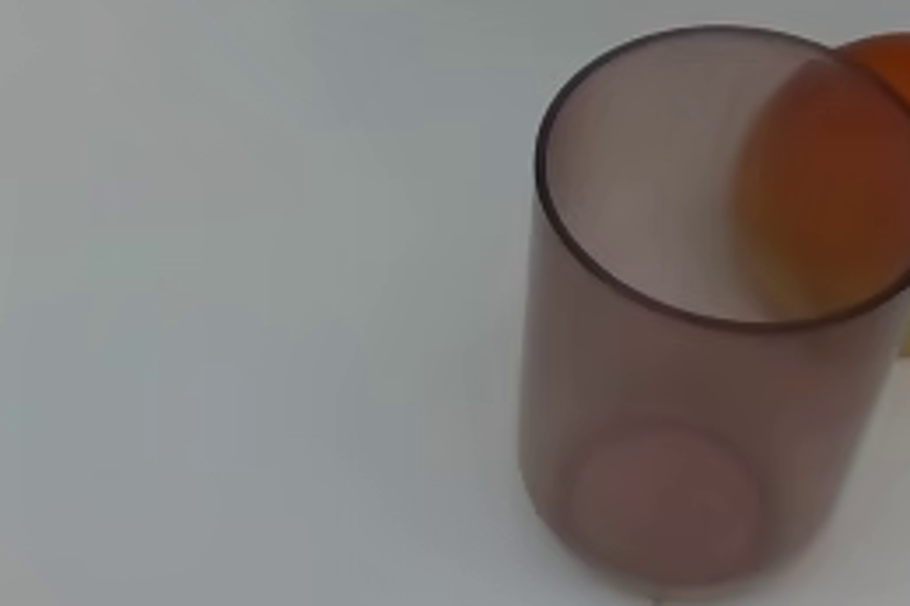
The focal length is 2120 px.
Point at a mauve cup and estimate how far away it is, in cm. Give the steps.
Position in the image: (743, 197)
Opposite edges: (716, 590), (750, 34)
Span in the image = √((750 − 716)² + (590 − 34)²) = 557 px
True span ≈ 10.7 cm
Distance = focal length × true span / span in the image = 2120 × 10.7 / 557 = 40.7 cm
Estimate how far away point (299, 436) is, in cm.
45.2
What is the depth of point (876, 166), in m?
0.378
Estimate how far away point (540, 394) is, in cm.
39.9
